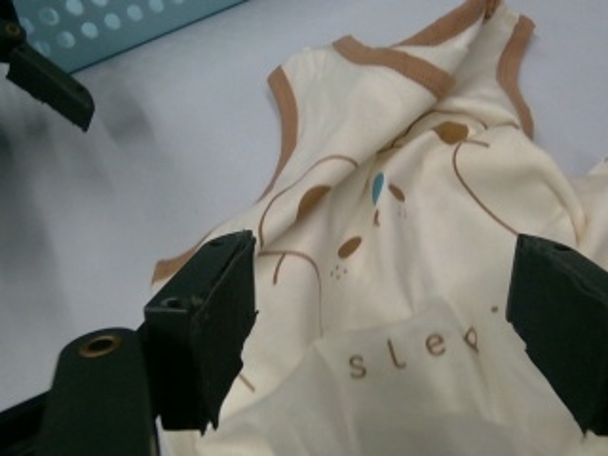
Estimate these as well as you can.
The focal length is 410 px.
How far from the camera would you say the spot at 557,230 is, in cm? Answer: About 16.6 centimeters
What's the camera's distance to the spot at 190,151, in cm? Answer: About 23.8 centimeters
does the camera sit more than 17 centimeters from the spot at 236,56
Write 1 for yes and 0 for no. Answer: 1
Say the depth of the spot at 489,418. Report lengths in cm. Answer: About 13.8 centimeters
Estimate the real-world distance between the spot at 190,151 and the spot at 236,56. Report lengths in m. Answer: About 0.084 meters
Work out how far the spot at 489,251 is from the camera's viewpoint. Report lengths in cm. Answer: About 16.6 centimeters
